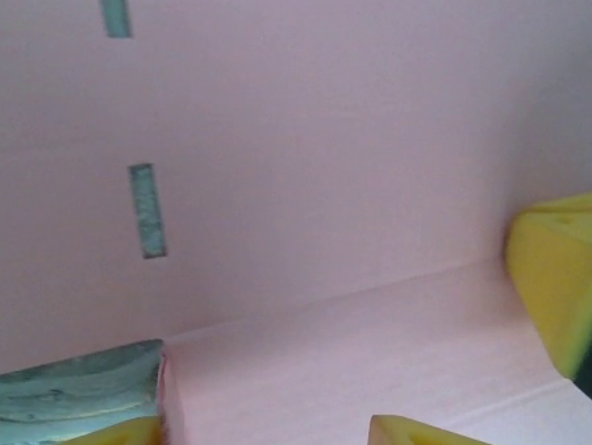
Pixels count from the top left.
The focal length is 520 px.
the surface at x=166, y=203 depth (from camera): 110 mm
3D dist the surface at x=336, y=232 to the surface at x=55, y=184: 64 mm
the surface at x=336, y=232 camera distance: 127 mm
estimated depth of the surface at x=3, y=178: 97 mm
